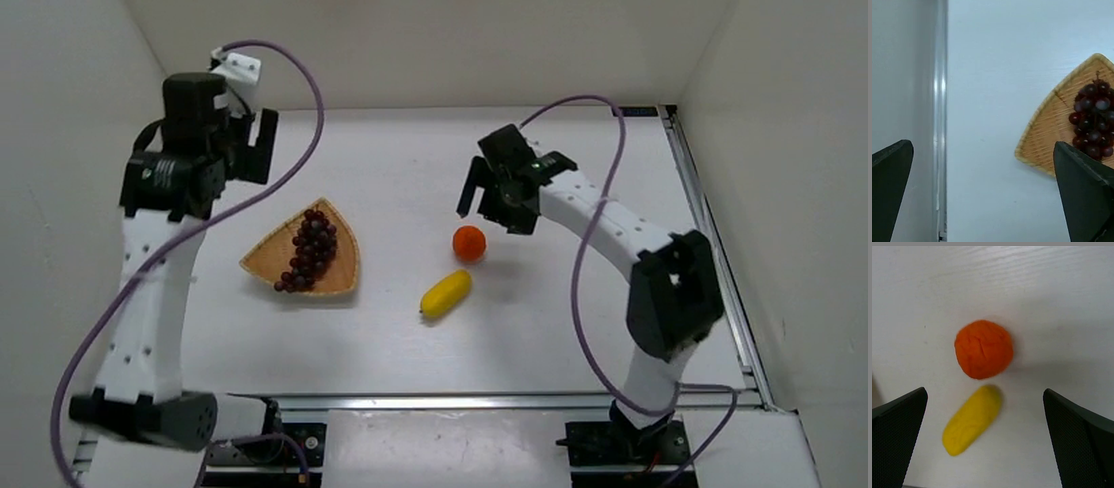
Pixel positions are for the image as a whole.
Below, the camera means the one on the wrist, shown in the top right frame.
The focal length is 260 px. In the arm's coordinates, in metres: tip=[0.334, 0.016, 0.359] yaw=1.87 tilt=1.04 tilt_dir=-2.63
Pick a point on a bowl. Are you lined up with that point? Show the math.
Bowl: pixel (1047, 136)
Where the gripper would land if lowered straight down: (1052, 147)
Offset right in the picture ~ -0.005 m
Offset up in the picture ~ 0.019 m
Picture right, in the arm's axes = (cos(yaw), sin(yaw)) = (cos(1.87), sin(1.87)) = (-0.295, 0.956)
Picture up, in the arm's axes = (-sin(yaw), cos(yaw)) = (-0.956, -0.295)
Move = offset right * picture right + offset up * picture up = -0.005 * (-0.295, 0.956) + 0.019 * (-0.956, -0.295) = (-0.017, -0.010) m
Target = tip + move = (0.334, 0.016) + (-0.017, -0.010) = (0.317, 0.006) m
Distance to move = sqrt((-0.017)**2 + (-0.010)**2) = 0.01972 m
Lined up (within 0.02 m)? 0.01972 < 0.02, so yes
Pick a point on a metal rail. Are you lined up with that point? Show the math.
Metal rail: pixel (940, 122)
Where the gripper would land if lowered straight down: (1052, 147)
Offset right in the picture ~ -0.248 m
Offset up in the picture ~ 0.055 m
Picture right, in the arm's axes = (cos(yaw), sin(yaw)) = (cos(1.87), sin(1.87)) = (-0.295, 0.956)
Picture up, in the arm's axes = (-sin(yaw), cos(yaw)) = (-0.956, -0.295)
Move = offset right * picture right + offset up * picture up = -0.248 * (-0.295, 0.956) + 0.055 * (-0.956, -0.295) = (0.021, -0.253) m
Target = tip + move = (0.334, 0.016) + (0.021, -0.253) = (0.355, -0.237) m
Distance to move = sqrt(0.021**2 + (-0.253)**2) = 0.254 m
Lined up (within 0.02 m)? 0.254 >= 0.02, so no
